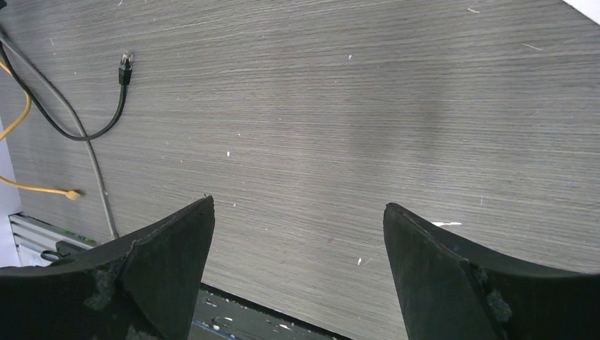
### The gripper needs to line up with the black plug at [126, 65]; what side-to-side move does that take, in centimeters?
left: 22.5 centimeters

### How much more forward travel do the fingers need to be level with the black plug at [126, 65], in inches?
approximately 10.7 inches

